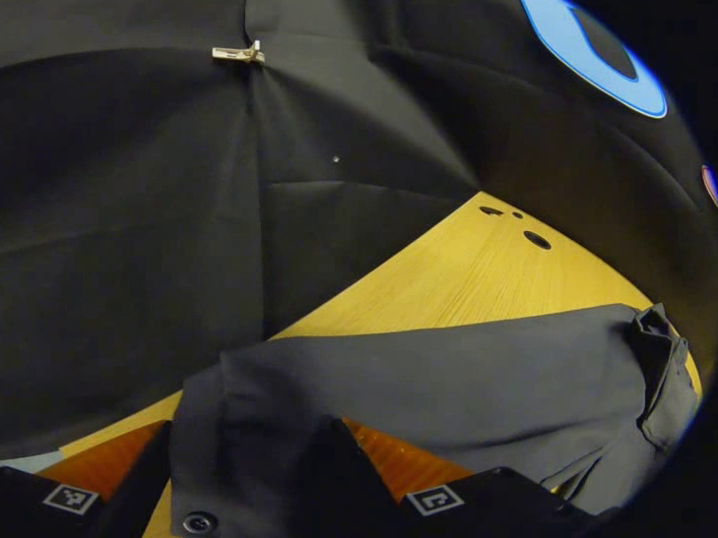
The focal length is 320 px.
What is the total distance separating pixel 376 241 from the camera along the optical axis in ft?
2.229

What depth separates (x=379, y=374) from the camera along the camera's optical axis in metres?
0.200

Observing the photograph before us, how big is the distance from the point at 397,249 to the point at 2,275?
2.499 ft

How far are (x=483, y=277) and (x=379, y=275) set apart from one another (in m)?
0.138

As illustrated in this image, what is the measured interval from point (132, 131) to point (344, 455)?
511mm

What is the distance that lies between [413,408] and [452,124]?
56.0cm

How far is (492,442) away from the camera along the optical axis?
0.552ft

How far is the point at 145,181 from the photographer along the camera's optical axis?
0.389m

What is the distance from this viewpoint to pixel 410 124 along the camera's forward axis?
1.813 feet

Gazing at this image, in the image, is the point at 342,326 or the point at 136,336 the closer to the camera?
the point at 342,326

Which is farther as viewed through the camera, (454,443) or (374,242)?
(374,242)

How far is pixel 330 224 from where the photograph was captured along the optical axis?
0.630 metres

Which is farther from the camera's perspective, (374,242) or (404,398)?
(374,242)

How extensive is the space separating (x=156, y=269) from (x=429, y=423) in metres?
0.502

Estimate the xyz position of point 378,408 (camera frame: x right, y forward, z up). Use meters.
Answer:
(0.017, 0.177, -0.095)

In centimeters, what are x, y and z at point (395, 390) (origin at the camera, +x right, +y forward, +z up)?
(2.8, 19.0, -8.7)

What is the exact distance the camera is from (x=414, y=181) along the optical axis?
61.6 cm

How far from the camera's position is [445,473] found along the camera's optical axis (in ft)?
0.312

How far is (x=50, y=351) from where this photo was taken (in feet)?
1.163

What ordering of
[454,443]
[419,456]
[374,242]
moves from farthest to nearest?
[374,242] → [454,443] → [419,456]

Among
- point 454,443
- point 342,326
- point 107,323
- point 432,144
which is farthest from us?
point 432,144

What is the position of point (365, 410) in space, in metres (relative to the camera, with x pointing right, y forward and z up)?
(0.009, 0.173, -0.095)

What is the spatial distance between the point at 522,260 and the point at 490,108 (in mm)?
298
